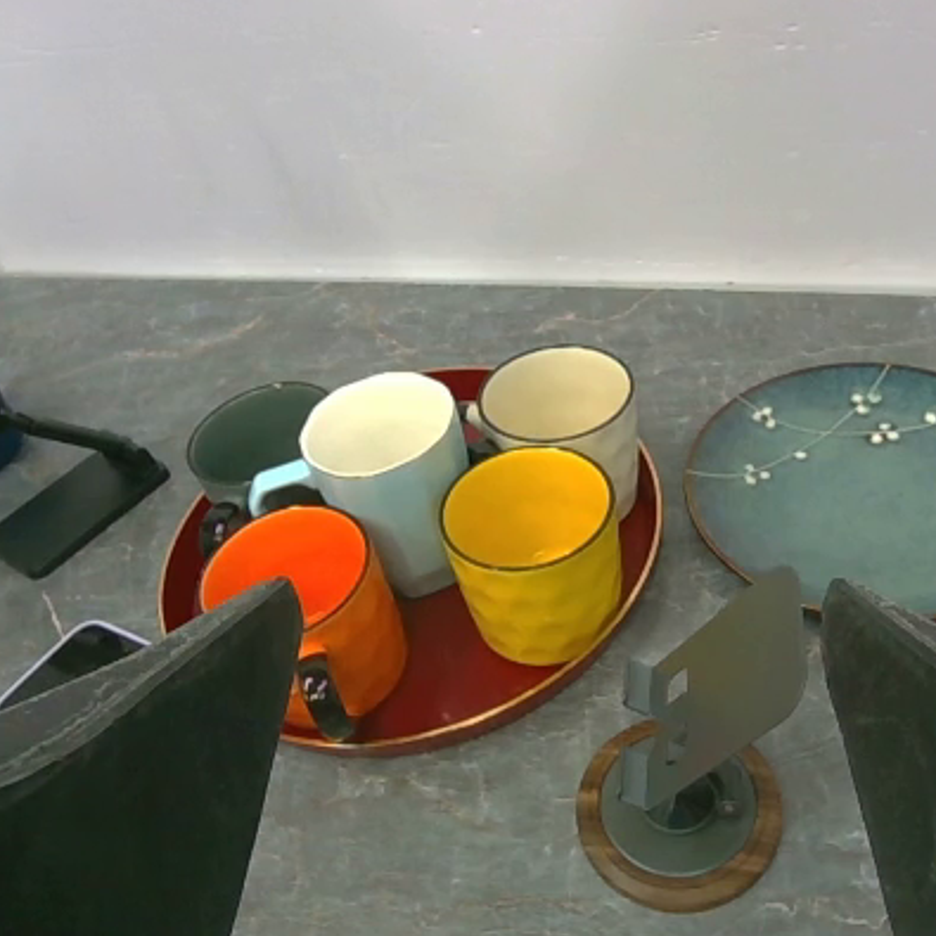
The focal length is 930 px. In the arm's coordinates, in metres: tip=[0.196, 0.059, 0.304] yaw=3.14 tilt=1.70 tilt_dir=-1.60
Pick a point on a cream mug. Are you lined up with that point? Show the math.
Cream mug: at (560, 394)
Where the gripper would land, going straight down: below the picture
Gap right in the picture ≈ -0.029 m
Gap up in the picture ≈ 0.337 m
Picture right, in the arm's axes = (cos(yaw), sin(yaw)) = (cos(3.14), sin(3.14)) = (-1.000, 0.002)
Picture up, in the arm's axes = (-sin(yaw), cos(yaw)) = (-0.002, -1.000)
Move = gap right × picture right + gap up × picture up = -0.029 × (-1.000, 0.002) + 0.337 × (-0.002, -1.000) = (0.028, -0.337) m
Target = tip + move = (0.196, 0.059) + (0.028, -0.337) = (0.224, -0.278) m
Length of the move = √(0.028² + (-0.337)²) = 0.338 m
Lined up (within 0.02 m)? 0.338 ≥ 0.02, so no
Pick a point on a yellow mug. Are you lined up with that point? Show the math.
Yellow mug: at (529, 517)
Where the gripper would land, going straight down: below the picture
Gap right in the picture ≈ -0.050 m
Gap up in the picture ≈ 0.266 m
Picture right, in the arm's axes = (cos(yaw), sin(yaw)) = (cos(3.14), sin(3.14)) = (-1.000, 0.002)
Picture up, in the arm's axes = (-sin(yaw), cos(yaw)) = (-0.002, -1.000)
Move = gap right × picture right + gap up × picture up = -0.050 × (-1.000, 0.002) + 0.266 × (-0.002, -1.000) = (0.049, -0.266) m
Target = tip + move = (0.196, 0.059) + (0.049, -0.266) = (0.245, -0.207) m
Length of the move = √(0.049² + (-0.266)²) = 0.270 m
Lined up (within 0.02 m)? 0.270 ≥ 0.02, so no
